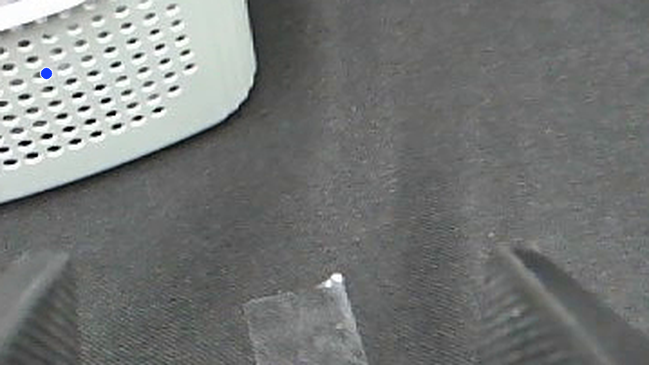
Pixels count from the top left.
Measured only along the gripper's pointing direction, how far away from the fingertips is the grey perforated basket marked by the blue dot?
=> 252 mm
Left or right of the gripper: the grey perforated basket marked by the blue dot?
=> Left
